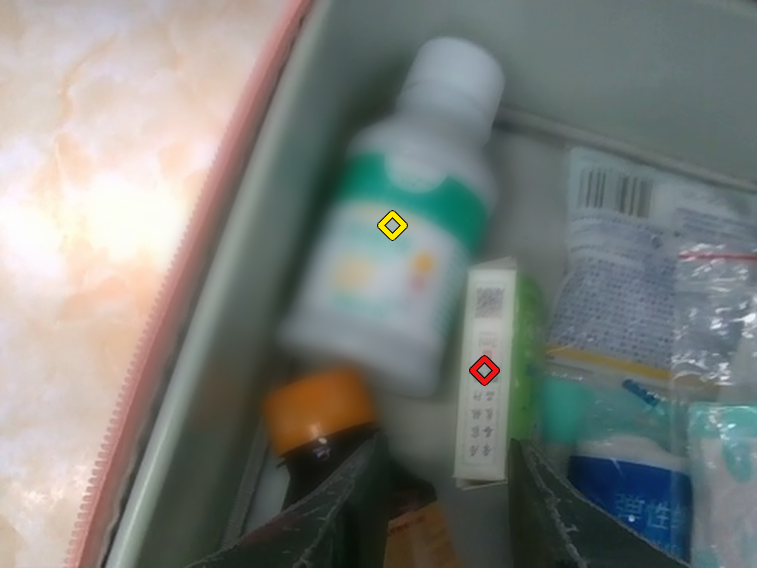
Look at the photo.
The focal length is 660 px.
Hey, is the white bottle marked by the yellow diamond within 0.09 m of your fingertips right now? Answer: Yep.
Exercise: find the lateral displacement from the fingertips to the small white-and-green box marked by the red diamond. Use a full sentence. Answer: Relative to the jaws, the side-to-side position of the small white-and-green box marked by the red diamond is 0.009 m to the right.
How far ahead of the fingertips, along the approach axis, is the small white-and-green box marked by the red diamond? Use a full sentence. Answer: Measured along the approach axis, the fingertips are short of the small white-and-green box marked by the red diamond by 0.031 m.
